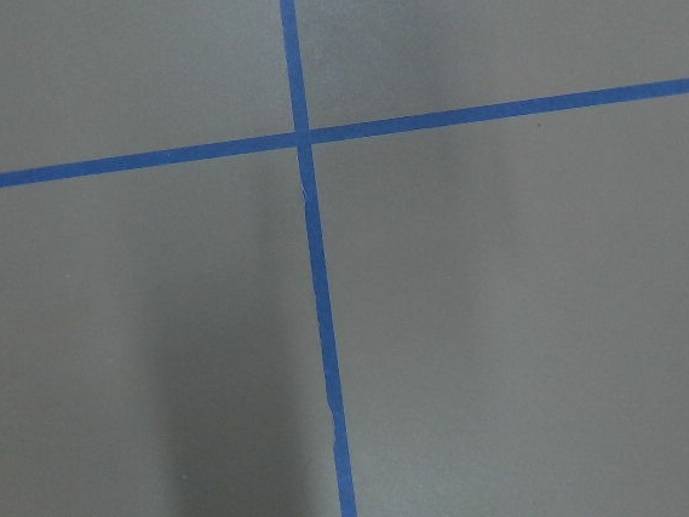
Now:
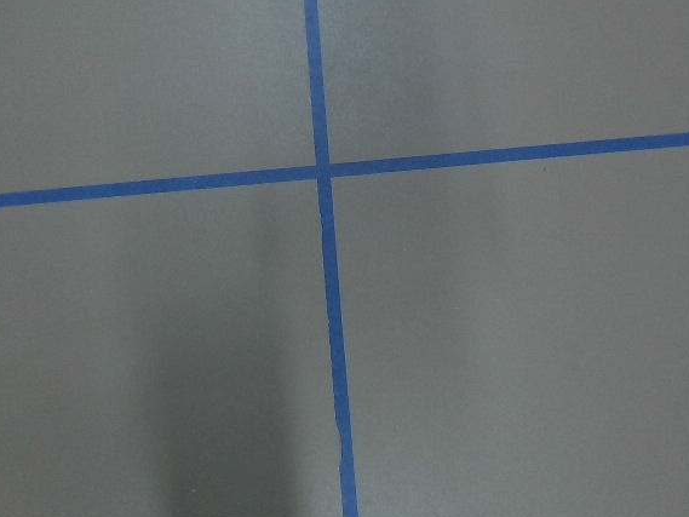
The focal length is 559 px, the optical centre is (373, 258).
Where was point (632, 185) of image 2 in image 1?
[635, 138]
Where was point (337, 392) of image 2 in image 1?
[327, 371]
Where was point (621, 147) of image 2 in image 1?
[622, 96]
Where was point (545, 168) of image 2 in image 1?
[540, 124]
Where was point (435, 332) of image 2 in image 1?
[428, 303]
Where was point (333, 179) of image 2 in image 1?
[314, 146]
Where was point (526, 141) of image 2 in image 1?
[519, 95]
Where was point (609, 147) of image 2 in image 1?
[609, 97]
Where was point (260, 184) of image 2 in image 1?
[237, 155]
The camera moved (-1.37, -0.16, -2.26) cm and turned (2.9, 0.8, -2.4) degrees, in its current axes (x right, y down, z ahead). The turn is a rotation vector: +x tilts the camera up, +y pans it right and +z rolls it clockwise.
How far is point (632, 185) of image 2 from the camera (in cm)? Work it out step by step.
In image 1: (635, 138)
Lens distortion: small
Corrected for the turn = (635, 138) rotated by (-2.9, -0.8, 2.4) degrees = (627, 179)
Parallax in y = 179 - 185 = -6 px, too small to triangulate
Depth ≈ 40.6 cm
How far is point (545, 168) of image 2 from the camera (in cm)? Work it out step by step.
In image 1: (540, 124)
Lens distortion: small
Corrected for the turn = (540, 124) rotated by (-2.9, -0.8, 2.4) degrees = (535, 161)
Parallax in x = 535 - 545 = -10 px
Pixels from centre = 535 - 373 = 162 px
Depth = (focal length * move right - pixels from centre * move ahead) / parallax = (559 * (-1.37) - 162 * (-2.26)) / (-10) = (-765.83 - (-366.12)) / (-10) = -399.71 / (-10) = 40.0 cm
